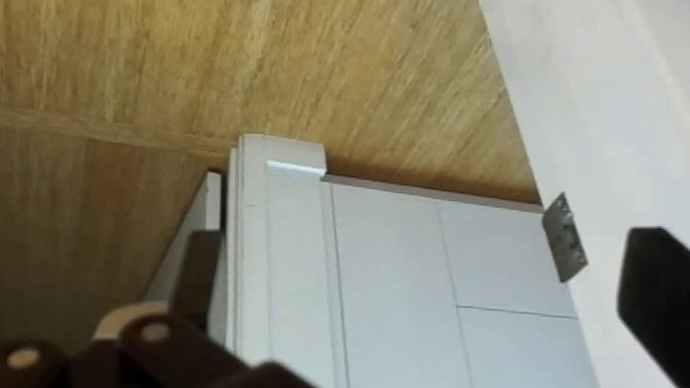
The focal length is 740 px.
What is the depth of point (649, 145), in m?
0.436
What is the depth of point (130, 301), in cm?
276.9
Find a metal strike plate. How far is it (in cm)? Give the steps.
Pixel: (563, 238)
Edge pixels: (551, 202), (575, 275)
Span in the image = √((575 - 551)² + (275 - 202)²) = 77 px
True span ≈ 5.5 cm
Depth = focal length · true span / span in the image = 740 · 5.5 / 77 = 52.9 cm
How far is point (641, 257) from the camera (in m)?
0.152
